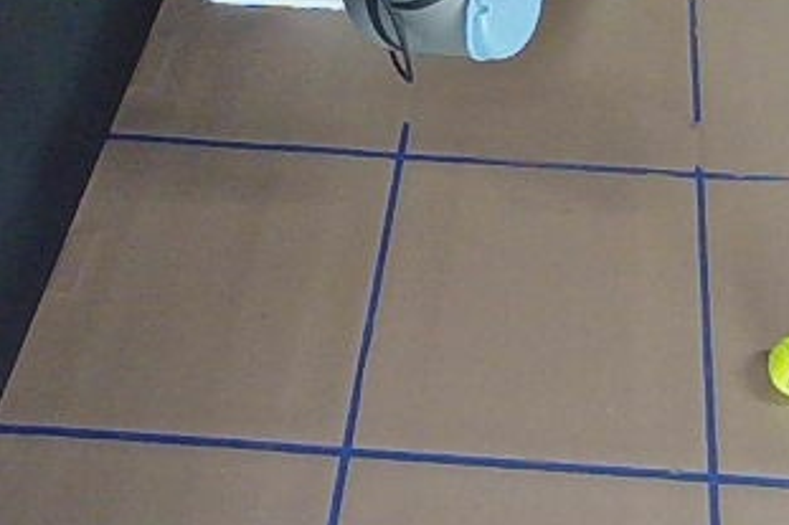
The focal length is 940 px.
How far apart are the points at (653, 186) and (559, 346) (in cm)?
26.3
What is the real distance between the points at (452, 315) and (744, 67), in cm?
56.7
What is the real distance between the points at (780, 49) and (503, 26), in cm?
63.2
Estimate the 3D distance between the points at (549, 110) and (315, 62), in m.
0.346
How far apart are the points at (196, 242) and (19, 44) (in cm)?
33.9
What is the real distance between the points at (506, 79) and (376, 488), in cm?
59.3
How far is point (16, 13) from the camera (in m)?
1.176
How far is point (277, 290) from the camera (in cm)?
113.1
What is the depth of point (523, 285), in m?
1.138
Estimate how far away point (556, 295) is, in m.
1.129
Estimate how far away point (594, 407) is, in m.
1.052
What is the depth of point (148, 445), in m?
1.025
